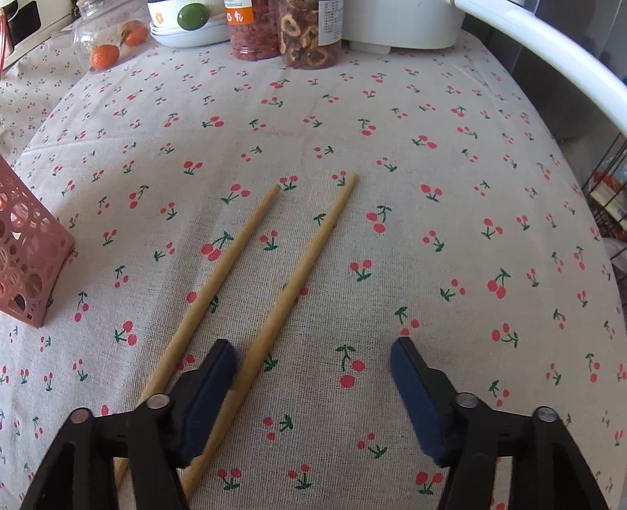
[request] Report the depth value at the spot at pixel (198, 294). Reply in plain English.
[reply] The camera is 13.1 cm from the spot at pixel (198, 294).
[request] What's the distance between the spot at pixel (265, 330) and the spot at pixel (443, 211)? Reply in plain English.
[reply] Estimated: 11.5 cm.
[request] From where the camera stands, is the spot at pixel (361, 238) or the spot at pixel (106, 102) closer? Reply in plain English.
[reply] The spot at pixel (361, 238) is the nearer one.
